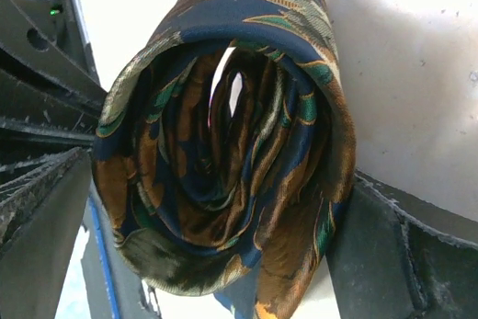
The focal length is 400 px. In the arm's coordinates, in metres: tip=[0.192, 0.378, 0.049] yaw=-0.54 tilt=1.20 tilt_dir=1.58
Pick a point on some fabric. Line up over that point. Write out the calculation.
Fabric: at (224, 185)
Going straight down, the gripper lands at: (199, 155)
Gap right in the image ≈ 0.009 m
Gap up in the image ≈ -0.011 m
Image right, in the arm's axes = (cos(yaw), sin(yaw)) = (cos(-0.54), sin(-0.54)) = (0.858, -0.514)
Image up, in the arm's axes = (-sin(yaw), cos(yaw)) = (0.514, 0.858)
Move = gap right × image right + gap up × image up = 0.009 × (0.858, -0.514) + (-0.011) × (0.514, 0.858) = (0.002, -0.014) m
Target = tip + move = (0.192, 0.378) + (0.002, -0.014) = (0.194, 0.364) m
Length of the move = √(0.002² + (-0.014)²) = 0.014 m
Lined up already (within 0.02 m)? 0.014 < 0.02, so yes
